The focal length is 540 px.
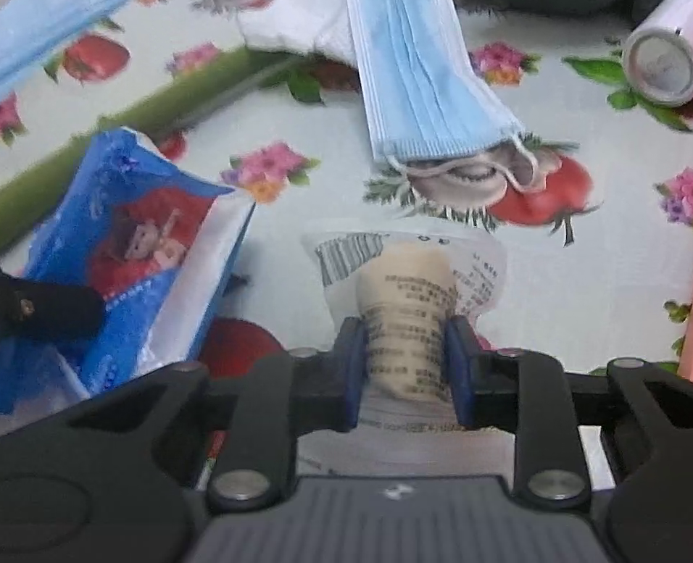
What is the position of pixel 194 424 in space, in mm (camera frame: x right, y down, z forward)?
(-25, 24, 84)

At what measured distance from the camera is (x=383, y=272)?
0.478ft

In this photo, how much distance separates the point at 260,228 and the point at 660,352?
8.03 inches

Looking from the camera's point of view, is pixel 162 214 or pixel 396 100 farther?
pixel 396 100

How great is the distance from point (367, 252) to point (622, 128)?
0.766 ft

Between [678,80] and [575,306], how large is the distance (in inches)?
7.47

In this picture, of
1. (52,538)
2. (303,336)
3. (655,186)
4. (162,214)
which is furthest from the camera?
(655,186)

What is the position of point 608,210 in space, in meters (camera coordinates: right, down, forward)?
(0.135, -0.034, 0.253)

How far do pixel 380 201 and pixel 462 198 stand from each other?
0.142ft

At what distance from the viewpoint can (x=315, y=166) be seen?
1.010 feet

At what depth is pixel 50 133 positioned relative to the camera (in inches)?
14.51

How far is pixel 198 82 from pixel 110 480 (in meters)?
0.340

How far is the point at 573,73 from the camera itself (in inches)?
13.17

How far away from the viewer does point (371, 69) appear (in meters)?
0.306

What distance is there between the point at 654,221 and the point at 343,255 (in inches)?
7.19

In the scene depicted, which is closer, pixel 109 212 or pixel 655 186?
pixel 109 212

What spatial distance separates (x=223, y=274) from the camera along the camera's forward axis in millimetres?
211

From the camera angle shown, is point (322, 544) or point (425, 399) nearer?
point (322, 544)

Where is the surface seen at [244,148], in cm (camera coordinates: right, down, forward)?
(-6.5, -8.3, 32.8)

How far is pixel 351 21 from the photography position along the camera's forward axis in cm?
31.7

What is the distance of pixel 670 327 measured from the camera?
0.669ft

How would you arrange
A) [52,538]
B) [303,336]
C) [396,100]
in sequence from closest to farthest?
[52,538]
[303,336]
[396,100]

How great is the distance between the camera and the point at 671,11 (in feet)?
0.920
